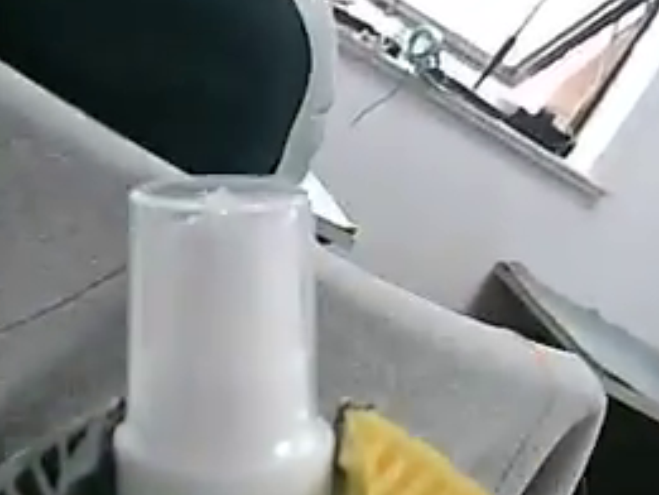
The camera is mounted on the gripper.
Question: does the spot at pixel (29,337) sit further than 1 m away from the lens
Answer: No

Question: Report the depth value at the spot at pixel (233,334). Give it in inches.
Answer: Roughly 4.4 in.

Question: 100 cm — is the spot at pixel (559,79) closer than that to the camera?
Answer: No

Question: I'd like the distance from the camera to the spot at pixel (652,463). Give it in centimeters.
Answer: The spot at pixel (652,463) sits about 201.0 cm away.

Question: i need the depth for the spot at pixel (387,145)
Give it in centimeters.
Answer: 232.6 cm, roughly.

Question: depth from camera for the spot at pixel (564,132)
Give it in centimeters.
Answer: I'd say 238.6 cm.

